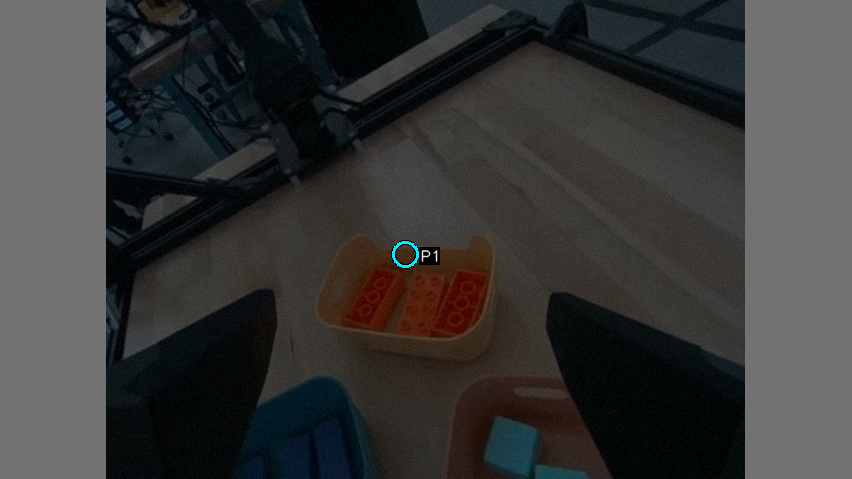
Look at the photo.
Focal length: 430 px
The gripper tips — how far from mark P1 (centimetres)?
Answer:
30.8 cm
